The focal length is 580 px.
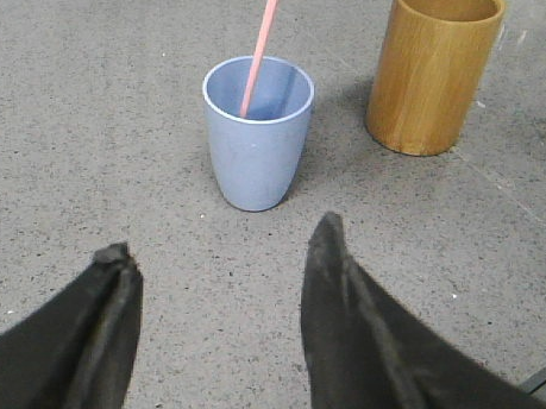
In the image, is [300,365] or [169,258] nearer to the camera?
[300,365]

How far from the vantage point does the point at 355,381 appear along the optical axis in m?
0.097

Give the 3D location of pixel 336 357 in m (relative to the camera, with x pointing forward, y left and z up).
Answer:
(0.107, -0.011, -0.027)

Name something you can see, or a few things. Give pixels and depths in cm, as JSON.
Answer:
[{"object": "cup", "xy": [257, 139], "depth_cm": 38.9}, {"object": "chopstick", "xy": [273, 2], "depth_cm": 34.3}]

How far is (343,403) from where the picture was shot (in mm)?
102

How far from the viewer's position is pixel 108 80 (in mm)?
572

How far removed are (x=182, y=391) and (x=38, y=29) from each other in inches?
17.97

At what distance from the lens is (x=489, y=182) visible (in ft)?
1.644

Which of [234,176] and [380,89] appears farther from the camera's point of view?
[380,89]

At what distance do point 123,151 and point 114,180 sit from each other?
3.6 cm

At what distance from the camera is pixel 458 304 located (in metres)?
0.420

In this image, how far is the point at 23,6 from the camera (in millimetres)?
658

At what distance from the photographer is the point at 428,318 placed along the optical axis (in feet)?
1.352

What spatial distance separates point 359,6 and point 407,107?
0.855 ft

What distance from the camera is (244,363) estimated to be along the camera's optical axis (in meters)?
0.382

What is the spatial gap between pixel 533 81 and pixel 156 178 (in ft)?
1.281

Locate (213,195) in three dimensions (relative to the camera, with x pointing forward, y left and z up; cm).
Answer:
(47.5, 4.9, 0.7)

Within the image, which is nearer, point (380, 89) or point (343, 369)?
point (343, 369)
